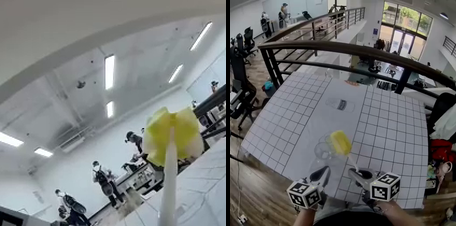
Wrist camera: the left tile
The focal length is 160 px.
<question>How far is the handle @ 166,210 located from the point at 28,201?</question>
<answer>Somewhere around 17.5 feet.</answer>
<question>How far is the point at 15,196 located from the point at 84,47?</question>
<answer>Somewhere around 14.0 feet.</answer>
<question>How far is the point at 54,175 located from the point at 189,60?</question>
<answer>Somewhere around 19.1 feet.</answer>
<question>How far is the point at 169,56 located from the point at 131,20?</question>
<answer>Somewhere around 10.9 feet.</answer>
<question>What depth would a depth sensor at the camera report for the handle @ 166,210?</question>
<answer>Its depth is about 0.3 feet.</answer>
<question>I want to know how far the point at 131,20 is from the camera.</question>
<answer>Looks like 5.7 feet.</answer>
